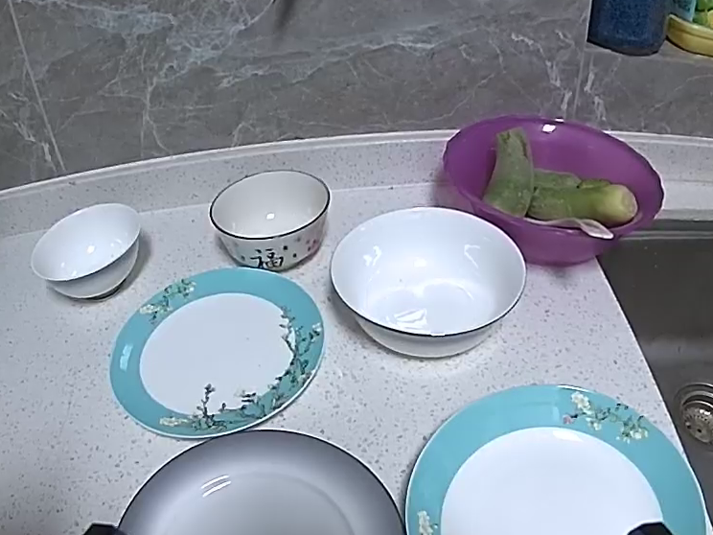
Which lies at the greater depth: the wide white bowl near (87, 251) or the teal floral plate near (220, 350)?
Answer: I think the wide white bowl.
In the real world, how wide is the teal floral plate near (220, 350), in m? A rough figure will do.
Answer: Roughly 0.20 m.
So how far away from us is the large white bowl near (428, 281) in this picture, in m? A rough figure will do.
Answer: 0.57 m or so.
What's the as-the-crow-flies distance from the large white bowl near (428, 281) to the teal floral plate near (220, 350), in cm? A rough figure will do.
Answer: ~21 cm
